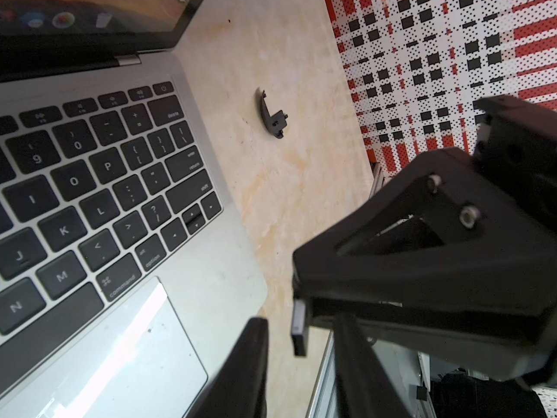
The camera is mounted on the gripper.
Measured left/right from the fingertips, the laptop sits 11.2 centimeters to the left.
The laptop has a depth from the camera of 14.6 centimeters.
